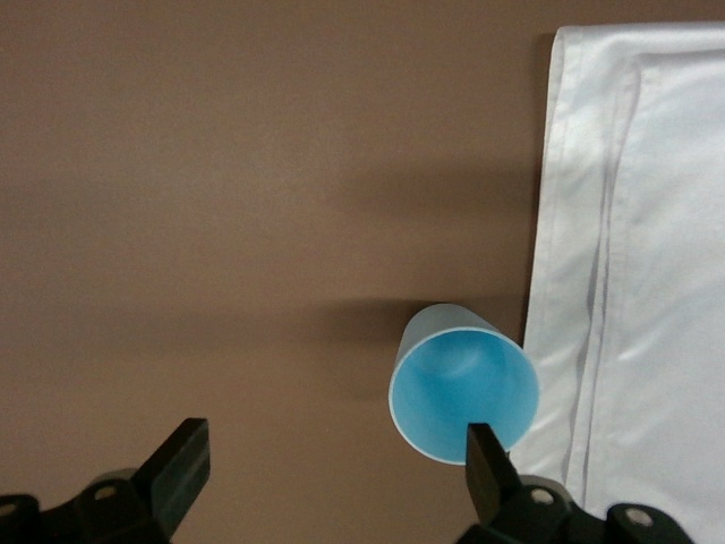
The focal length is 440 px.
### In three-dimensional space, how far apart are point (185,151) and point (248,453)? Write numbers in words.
Twenty-two centimetres.

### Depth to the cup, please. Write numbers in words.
Twenty-nine centimetres.

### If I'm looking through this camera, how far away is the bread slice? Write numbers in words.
Not in the image.

